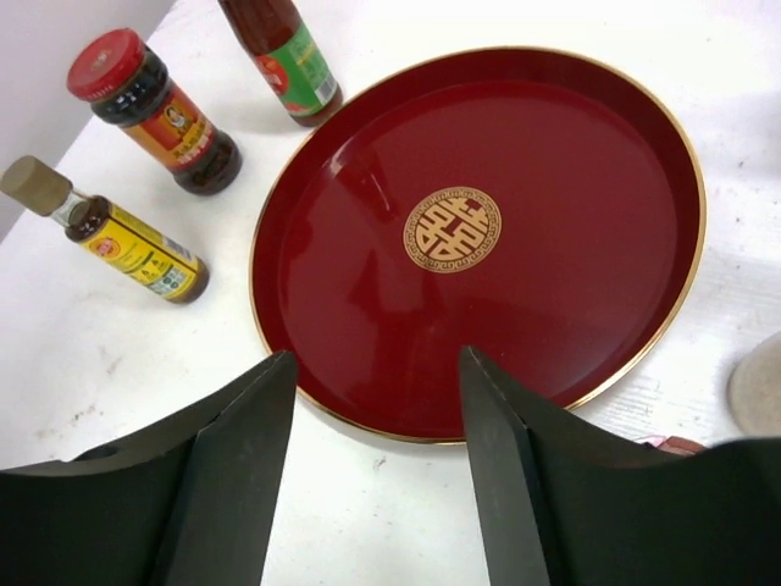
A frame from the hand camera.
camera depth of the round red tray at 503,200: 13 inches
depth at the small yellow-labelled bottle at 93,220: 13 inches
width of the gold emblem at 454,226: 3 inches
